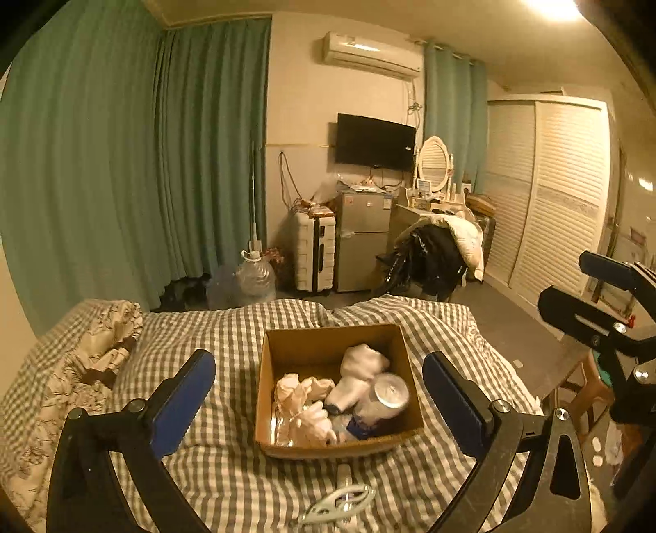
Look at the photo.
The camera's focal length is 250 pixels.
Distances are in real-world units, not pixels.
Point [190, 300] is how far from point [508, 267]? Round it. roughly 2.9 m
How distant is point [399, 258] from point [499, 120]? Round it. roughly 2.2 m
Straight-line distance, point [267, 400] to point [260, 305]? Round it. roughly 0.3 m
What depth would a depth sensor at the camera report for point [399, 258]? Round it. roughly 1.3 m
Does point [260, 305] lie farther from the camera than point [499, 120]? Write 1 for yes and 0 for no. 0
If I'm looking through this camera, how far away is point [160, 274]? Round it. roughly 1.8 m
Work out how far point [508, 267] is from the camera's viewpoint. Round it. roughly 2.0 m
